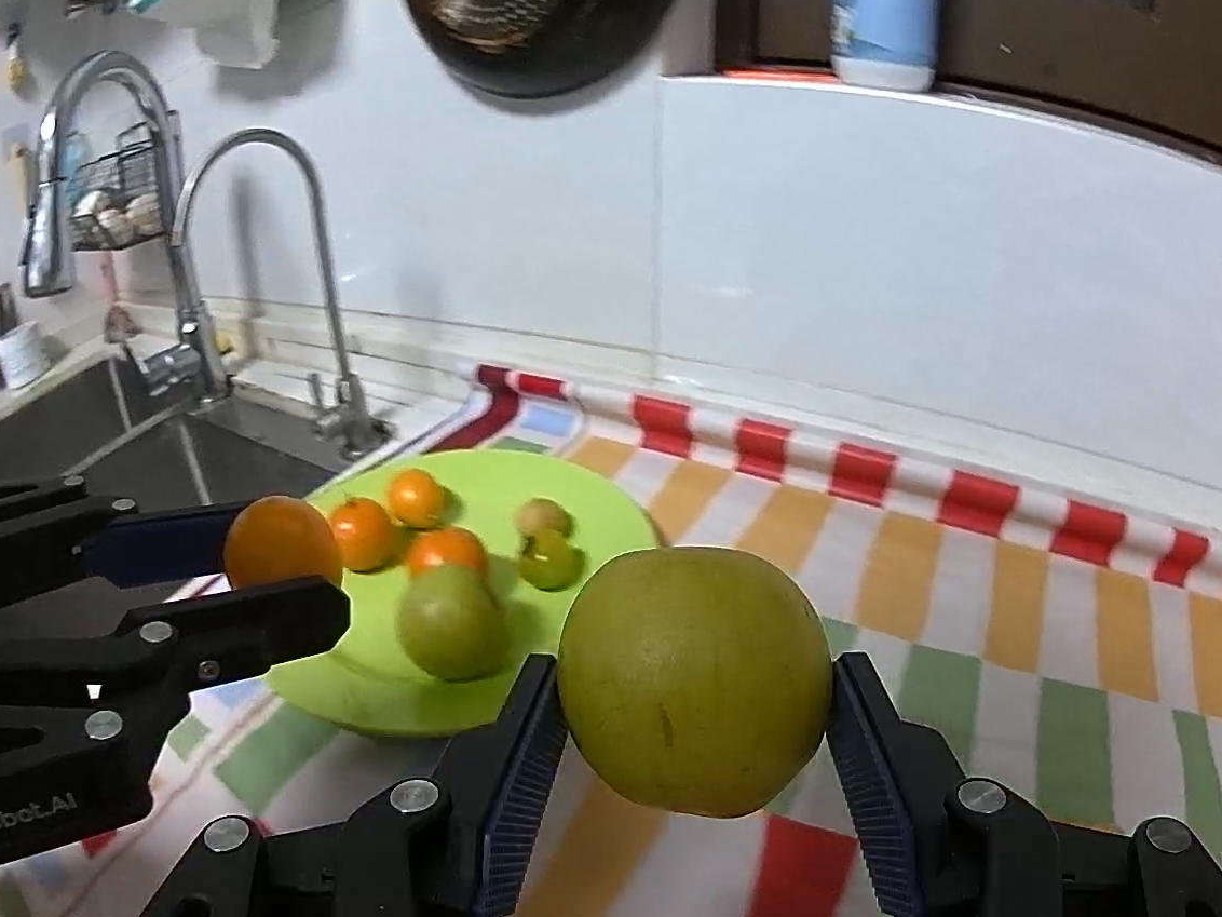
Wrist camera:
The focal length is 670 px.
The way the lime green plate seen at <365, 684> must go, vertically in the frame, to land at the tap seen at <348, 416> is up.
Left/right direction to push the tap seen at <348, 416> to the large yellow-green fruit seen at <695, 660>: right.
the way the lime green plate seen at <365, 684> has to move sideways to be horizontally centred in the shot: right.
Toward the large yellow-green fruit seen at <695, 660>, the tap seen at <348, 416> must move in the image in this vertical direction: down.
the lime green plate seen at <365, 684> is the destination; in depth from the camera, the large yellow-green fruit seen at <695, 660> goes farther
